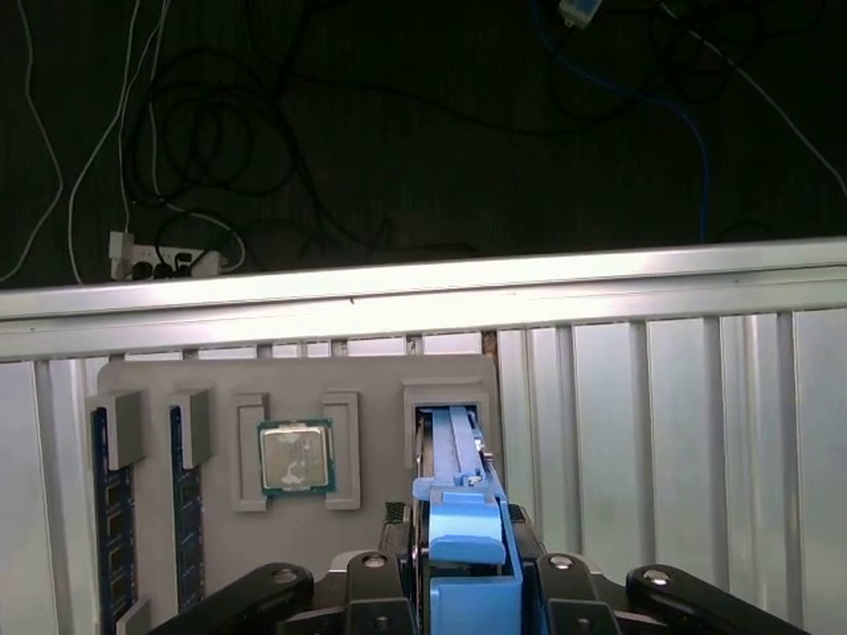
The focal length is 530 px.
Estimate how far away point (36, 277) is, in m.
1.097
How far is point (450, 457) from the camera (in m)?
0.174
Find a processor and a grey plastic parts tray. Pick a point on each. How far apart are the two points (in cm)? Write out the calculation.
Processor: at (295, 458), depth ~ 26.0 cm
Grey plastic parts tray: at (377, 409), depth ~ 26.8 cm
Difference across the image ~ 4.6 cm
Depth difference = 26.8 - 26.0 = 0.8 cm
Total distance = sqrt(difference across the image**2 + depth difference**2) = sqrt(4.6**2 + 0.8**2) = 4.7 cm
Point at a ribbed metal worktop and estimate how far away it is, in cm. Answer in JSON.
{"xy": [661, 438], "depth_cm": 28.1}
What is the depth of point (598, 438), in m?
0.280
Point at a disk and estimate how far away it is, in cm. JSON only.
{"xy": [457, 463], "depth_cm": 16.8}
